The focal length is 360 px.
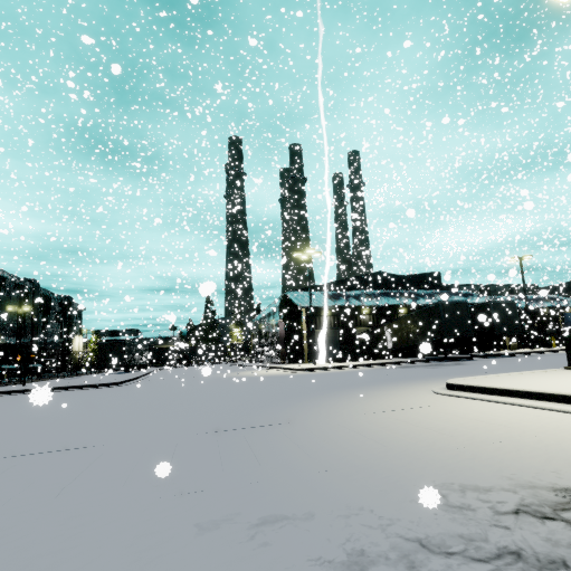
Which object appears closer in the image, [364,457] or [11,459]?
[364,457]

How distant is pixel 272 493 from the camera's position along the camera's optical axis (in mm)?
3282

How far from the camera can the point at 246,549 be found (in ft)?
7.75

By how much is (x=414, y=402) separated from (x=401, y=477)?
16.6ft

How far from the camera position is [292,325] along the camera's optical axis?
39.3 meters

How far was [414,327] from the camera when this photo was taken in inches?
1164

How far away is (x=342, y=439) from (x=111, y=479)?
3001mm

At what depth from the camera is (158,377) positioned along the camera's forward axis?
107 feet

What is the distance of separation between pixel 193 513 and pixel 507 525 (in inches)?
97.0

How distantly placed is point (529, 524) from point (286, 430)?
421 centimetres

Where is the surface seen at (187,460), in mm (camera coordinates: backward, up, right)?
(-4685, -2330, -1271)

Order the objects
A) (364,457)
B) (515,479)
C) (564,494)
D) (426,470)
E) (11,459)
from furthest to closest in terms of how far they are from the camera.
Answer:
(11,459) → (364,457) → (426,470) → (515,479) → (564,494)

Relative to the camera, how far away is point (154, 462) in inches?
186

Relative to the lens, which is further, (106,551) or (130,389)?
(130,389)

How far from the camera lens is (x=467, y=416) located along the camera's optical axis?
241 inches

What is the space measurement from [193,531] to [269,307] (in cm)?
4738

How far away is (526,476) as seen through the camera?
3.13 m

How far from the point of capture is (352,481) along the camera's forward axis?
3.41 meters

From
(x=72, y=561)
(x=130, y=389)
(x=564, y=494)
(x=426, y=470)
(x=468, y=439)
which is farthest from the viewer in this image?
(x=130, y=389)

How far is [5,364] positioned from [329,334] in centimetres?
3522

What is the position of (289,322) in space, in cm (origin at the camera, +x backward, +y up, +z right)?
(-3923, -424, 68)

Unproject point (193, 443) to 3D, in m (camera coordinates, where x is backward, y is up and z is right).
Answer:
(-5.68, -2.53, -1.43)
